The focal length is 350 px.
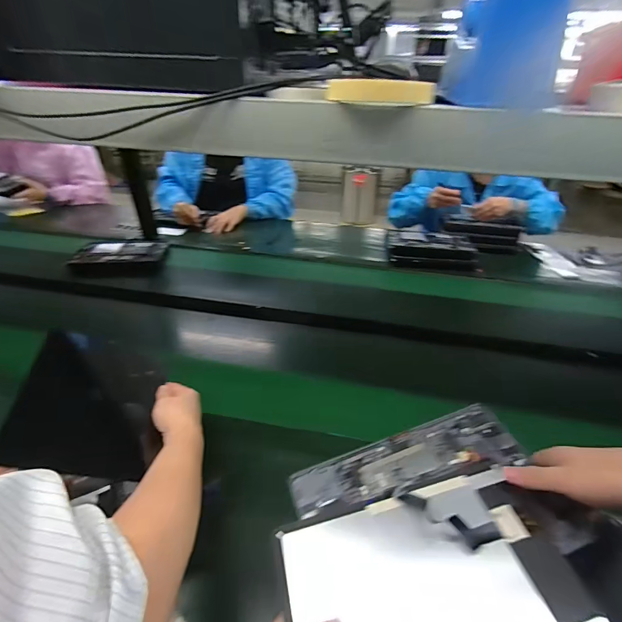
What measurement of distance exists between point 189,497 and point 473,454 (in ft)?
0.996

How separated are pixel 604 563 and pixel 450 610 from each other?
168 millimetres

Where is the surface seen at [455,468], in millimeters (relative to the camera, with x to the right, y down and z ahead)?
(160, 175, 383)

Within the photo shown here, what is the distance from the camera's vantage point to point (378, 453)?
0.411 metres

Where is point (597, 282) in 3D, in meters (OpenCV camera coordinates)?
(0.879, -0.084, 1.076)

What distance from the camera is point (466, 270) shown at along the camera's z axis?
110.6cm

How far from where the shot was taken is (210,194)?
1534 millimetres

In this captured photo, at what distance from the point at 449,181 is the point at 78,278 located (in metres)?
1.309

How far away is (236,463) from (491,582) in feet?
1.314

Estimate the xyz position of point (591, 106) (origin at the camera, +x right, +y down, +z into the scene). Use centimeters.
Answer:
(27.0, -19.6, 34.5)

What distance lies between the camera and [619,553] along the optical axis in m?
0.330

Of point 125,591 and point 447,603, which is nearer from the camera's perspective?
point 125,591

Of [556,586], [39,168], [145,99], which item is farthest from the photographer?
[39,168]

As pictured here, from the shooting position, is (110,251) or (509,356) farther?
(110,251)

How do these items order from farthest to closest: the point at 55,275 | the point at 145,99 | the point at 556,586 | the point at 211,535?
the point at 55,275, the point at 211,535, the point at 145,99, the point at 556,586

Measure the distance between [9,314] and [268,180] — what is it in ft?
3.291

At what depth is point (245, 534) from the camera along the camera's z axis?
55.4cm

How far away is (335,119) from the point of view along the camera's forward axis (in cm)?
33.4

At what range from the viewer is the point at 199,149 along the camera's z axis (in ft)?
1.208

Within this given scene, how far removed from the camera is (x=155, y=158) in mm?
1461

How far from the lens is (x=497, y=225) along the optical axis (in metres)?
1.185

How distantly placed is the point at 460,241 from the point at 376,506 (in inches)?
39.00
